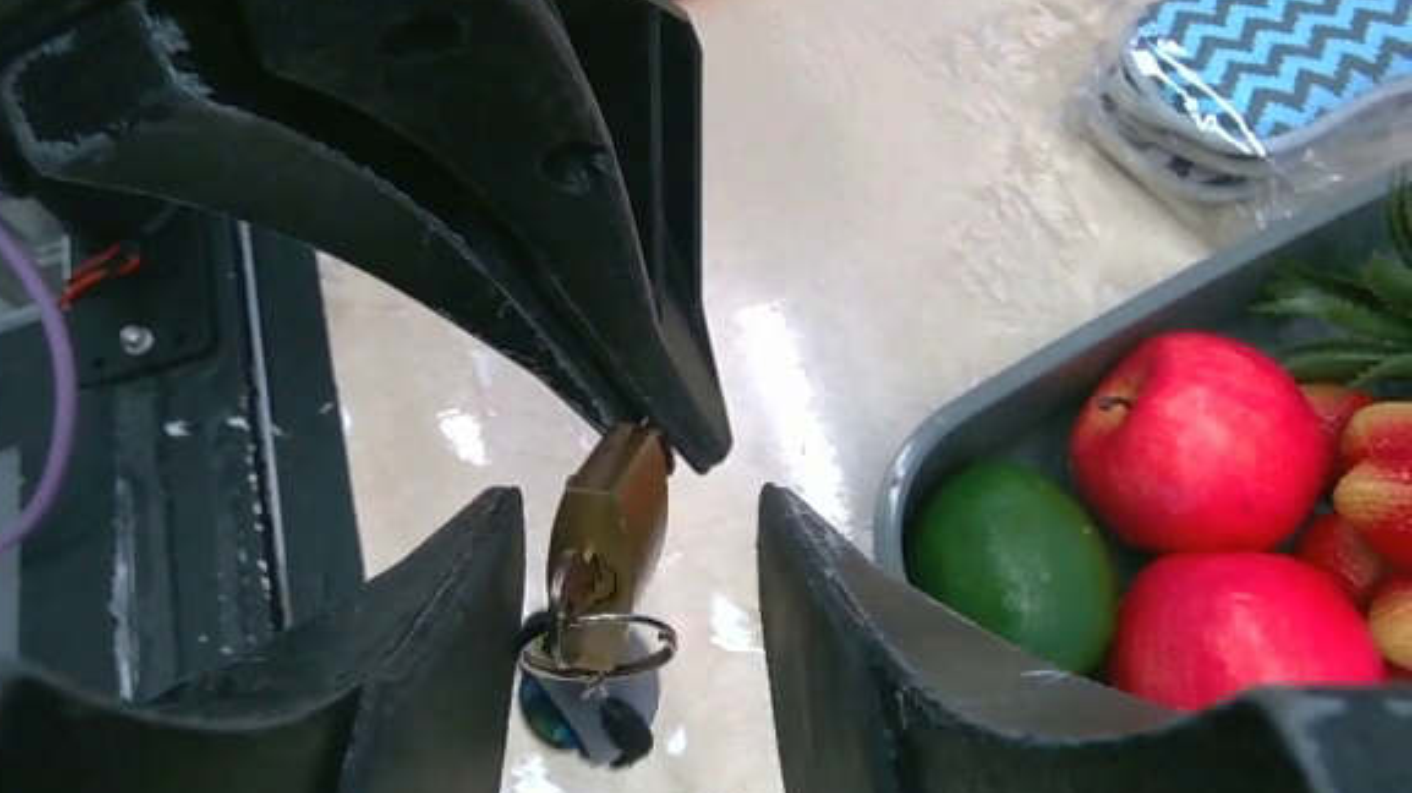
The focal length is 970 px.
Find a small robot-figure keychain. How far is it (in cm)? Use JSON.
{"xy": [593, 657], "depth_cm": 13.7}
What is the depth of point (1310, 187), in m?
0.38
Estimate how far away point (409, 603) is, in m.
0.10
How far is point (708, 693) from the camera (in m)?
0.37
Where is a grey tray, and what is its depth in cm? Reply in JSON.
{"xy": [1016, 414], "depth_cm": 35.0}
